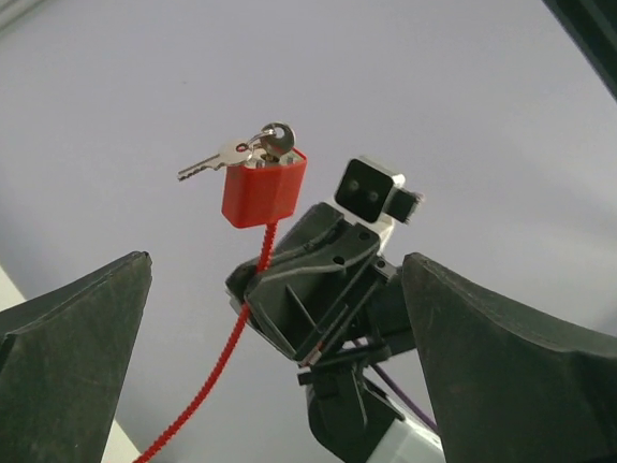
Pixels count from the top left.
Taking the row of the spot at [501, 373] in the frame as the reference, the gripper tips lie above it.
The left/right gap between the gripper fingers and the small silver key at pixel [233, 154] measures 1.7 cm to the left.
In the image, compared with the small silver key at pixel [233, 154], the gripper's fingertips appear lower.
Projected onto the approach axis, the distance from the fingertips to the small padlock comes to 4.0 cm.
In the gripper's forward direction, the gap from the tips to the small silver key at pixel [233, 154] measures 4.4 cm.
